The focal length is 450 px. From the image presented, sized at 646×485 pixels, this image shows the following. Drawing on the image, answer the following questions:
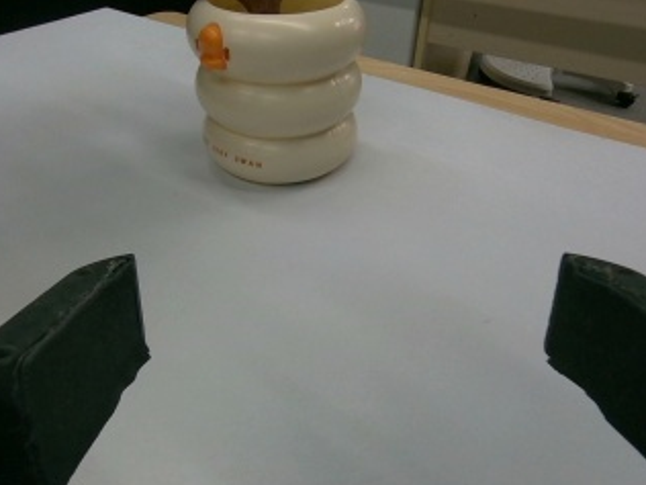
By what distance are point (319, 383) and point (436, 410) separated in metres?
0.05

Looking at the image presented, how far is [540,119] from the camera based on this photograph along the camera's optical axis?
15.52 inches

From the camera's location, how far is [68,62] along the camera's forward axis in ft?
1.43

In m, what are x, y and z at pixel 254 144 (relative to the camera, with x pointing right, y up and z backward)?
(-0.040, 0.057, -0.259)

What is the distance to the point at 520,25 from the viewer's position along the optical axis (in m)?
1.27

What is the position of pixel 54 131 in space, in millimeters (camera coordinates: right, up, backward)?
(-205, 84, -330)

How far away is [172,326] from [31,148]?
211 millimetres

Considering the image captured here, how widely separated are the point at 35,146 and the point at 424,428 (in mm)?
319

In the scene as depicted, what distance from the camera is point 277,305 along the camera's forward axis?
0.687 ft

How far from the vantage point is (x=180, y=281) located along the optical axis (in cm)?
21.9

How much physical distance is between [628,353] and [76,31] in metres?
0.61

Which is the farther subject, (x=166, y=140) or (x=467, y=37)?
(x=467, y=37)

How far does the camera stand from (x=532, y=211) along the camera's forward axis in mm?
269

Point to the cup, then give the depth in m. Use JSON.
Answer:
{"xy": [277, 91], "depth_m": 0.240}

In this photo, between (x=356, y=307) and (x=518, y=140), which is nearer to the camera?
(x=356, y=307)

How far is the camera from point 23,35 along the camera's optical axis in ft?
1.64

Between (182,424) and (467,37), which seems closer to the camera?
(182,424)

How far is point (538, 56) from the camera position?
1.29m
